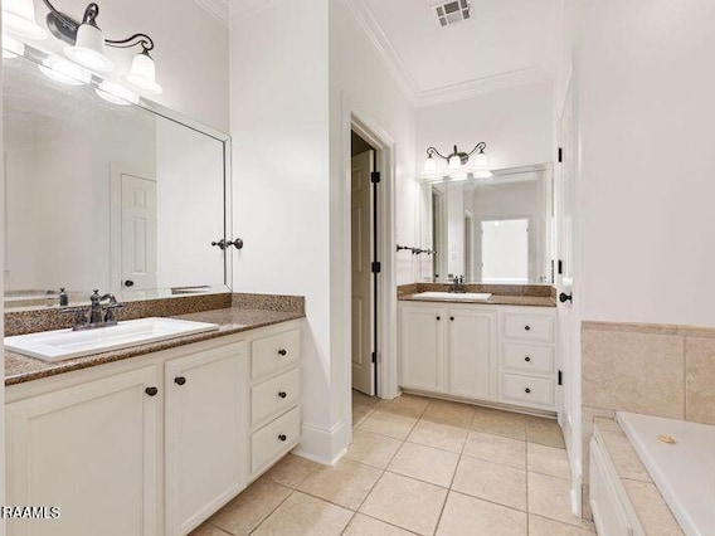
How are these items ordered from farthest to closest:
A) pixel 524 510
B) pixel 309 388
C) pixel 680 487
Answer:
pixel 309 388 → pixel 524 510 → pixel 680 487

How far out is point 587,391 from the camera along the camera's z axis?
1393mm

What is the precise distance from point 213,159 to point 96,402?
1.56 metres

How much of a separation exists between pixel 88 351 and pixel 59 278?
0.62 metres

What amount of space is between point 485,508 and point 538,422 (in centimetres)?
111

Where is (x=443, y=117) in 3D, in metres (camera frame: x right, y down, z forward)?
(0.82, -1.44, 3.17)

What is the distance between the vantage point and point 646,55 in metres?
1.30

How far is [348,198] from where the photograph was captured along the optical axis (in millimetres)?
2011

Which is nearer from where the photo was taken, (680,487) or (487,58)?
(680,487)

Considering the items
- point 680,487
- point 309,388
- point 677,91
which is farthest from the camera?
point 309,388

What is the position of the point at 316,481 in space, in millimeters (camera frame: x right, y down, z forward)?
(-212, 1096, 1703)

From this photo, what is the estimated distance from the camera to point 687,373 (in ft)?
4.16

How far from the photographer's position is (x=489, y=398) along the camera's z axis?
2.54m

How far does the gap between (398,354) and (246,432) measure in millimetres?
1572

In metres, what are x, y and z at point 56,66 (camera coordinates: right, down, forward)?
(-1.27, -0.85, 1.38)

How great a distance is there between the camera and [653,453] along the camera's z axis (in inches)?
41.3

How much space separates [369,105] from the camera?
2.34 metres

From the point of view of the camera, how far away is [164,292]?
6.05 ft

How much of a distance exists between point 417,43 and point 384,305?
1997mm

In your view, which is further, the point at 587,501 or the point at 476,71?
the point at 476,71

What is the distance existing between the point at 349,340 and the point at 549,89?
266cm

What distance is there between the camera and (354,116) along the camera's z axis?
7.02ft

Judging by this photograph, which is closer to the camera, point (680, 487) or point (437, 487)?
point (680, 487)
